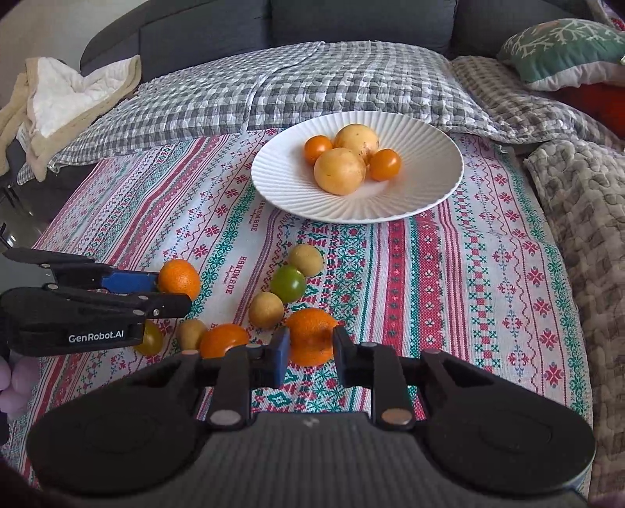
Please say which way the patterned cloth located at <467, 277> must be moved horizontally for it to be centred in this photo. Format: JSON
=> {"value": "left"}
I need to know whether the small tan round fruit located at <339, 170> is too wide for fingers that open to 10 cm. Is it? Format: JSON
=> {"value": false}
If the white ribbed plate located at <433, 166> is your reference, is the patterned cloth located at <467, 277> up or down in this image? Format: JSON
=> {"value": "down"}
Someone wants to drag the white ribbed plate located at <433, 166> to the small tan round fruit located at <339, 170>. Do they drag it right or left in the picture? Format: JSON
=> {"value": "left"}
